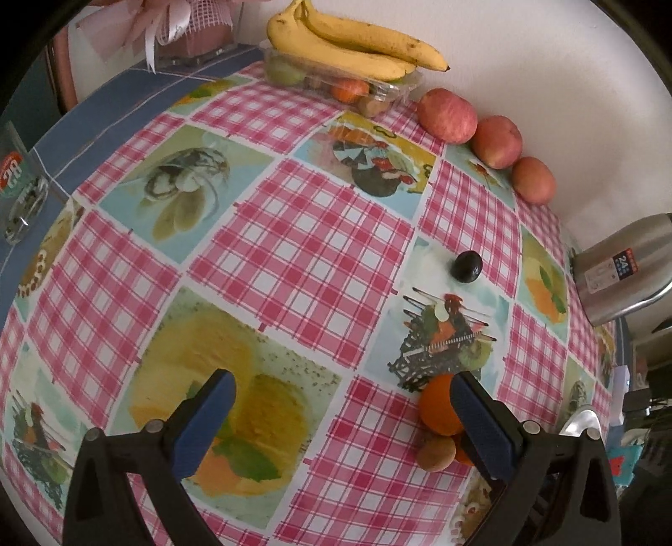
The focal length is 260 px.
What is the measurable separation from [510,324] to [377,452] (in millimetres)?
164

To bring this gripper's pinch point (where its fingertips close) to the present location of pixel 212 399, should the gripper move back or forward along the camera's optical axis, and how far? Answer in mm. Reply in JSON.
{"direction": "back", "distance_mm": 52}

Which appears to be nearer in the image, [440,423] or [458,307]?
[440,423]

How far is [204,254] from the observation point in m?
0.149

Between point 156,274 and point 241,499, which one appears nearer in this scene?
point 241,499

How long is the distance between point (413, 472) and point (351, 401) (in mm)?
71

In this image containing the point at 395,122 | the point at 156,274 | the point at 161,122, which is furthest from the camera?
the point at 395,122

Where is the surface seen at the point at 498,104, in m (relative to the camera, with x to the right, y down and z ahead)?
(0.224, -0.271, 0.238)

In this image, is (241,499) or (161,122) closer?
(241,499)

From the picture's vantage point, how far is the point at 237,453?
118 millimetres

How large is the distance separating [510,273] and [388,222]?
140 mm

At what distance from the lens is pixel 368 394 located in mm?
150

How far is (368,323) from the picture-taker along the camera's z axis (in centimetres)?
16.5

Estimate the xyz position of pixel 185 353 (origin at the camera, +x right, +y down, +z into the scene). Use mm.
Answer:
(-90, 33, 128)

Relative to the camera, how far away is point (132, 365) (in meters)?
0.115

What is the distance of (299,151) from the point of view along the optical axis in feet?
0.637

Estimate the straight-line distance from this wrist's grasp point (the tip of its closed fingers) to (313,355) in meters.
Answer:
0.024

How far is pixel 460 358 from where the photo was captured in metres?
0.175

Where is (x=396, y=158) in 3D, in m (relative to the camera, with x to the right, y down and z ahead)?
(0.055, -0.134, 0.223)

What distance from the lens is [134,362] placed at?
116 mm

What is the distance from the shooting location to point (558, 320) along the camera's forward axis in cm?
22.6

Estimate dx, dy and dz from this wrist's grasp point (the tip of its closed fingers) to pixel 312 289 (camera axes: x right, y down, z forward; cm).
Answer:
(-1.7, -3.9, 3.1)

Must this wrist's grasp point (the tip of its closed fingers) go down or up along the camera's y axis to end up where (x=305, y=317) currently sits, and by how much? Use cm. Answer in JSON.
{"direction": "up", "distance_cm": 2.1}

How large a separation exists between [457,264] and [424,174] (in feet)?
0.338

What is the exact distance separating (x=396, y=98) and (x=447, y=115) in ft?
0.211

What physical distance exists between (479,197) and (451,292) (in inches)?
5.34

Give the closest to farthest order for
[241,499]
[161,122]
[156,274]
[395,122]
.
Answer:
[241,499] < [156,274] < [161,122] < [395,122]
